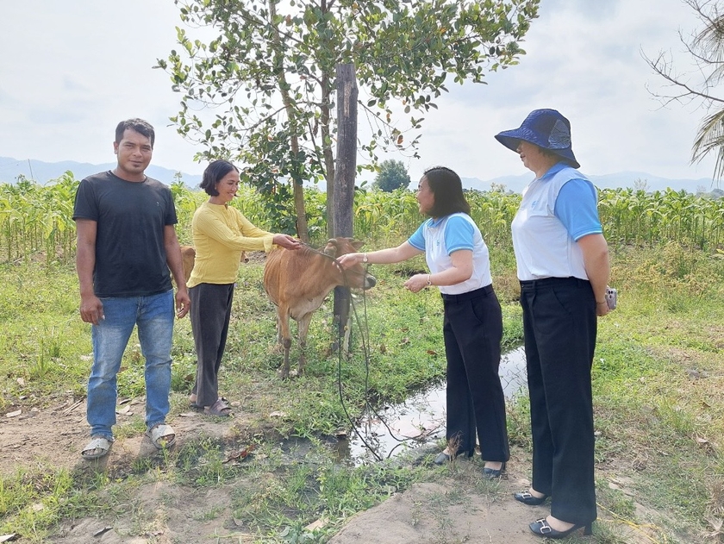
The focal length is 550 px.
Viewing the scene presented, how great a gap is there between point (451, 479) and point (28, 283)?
7838mm

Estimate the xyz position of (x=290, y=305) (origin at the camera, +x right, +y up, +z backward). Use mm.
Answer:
(-734, -343, -5594)

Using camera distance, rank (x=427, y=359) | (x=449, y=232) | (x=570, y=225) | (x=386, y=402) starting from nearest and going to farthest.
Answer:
(x=570, y=225) → (x=449, y=232) → (x=386, y=402) → (x=427, y=359)

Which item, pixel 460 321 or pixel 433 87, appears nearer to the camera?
pixel 460 321

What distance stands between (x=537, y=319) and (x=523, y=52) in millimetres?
3806

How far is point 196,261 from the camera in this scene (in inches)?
183

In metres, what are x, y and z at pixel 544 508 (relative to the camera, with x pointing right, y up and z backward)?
(1.07, -1.38, -3.22)

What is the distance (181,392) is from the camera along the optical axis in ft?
17.4

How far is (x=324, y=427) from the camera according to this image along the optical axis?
4570mm

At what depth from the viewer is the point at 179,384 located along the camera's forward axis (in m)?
5.41

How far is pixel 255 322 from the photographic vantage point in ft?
24.3

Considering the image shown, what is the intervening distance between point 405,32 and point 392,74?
0.38m

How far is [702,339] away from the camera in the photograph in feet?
22.3

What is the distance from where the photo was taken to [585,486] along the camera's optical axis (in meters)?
2.87

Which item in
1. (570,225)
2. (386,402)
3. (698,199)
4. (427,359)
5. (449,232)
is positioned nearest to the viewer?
(570,225)

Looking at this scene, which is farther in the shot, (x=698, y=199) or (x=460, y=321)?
(x=698, y=199)

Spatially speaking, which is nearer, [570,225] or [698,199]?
[570,225]

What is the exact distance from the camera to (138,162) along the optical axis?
12.5 ft

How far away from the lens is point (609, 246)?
1288 centimetres

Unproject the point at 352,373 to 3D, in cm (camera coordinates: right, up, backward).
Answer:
(-10, -105, -566)

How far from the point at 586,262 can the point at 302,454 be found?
2.58 meters

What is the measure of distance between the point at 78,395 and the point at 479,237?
409cm

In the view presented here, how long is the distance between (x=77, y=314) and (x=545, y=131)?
22.6 feet
